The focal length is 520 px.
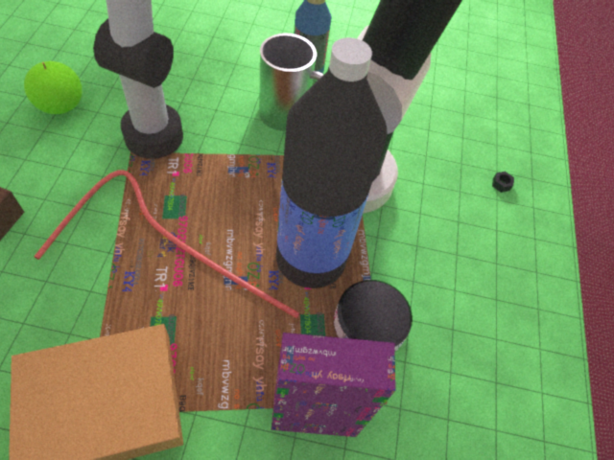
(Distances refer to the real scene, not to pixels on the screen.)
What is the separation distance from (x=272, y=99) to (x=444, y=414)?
17.67 inches

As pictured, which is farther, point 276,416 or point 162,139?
point 162,139

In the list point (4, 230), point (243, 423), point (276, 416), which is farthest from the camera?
point (4, 230)

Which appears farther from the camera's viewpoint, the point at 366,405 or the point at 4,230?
the point at 4,230

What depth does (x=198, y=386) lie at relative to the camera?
0.55 meters

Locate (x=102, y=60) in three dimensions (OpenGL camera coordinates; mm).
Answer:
(-230, 190, -589)

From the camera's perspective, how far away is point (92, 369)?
0.51 m

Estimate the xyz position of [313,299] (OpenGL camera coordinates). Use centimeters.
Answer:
(0.7, -8.2, -61.5)

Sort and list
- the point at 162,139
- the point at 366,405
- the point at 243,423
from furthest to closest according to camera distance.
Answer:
the point at 162,139 > the point at 243,423 > the point at 366,405

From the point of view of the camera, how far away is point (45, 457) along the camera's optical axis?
46.8cm

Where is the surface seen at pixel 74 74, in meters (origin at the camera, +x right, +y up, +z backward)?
(-0.314, 0.211, -0.709)

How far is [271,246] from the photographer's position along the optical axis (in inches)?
25.54

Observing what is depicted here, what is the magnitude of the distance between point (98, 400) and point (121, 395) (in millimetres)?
21

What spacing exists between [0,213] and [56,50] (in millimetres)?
324

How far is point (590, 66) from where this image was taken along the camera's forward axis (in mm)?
2023

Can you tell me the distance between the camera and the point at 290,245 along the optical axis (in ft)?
1.84

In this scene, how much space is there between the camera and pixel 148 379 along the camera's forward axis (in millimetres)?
511

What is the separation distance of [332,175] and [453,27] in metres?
0.62

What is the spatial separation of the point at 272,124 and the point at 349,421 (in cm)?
43.2

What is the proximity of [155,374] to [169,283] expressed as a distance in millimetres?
125

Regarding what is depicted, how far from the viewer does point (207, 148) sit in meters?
0.72

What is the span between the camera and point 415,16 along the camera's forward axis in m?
0.45
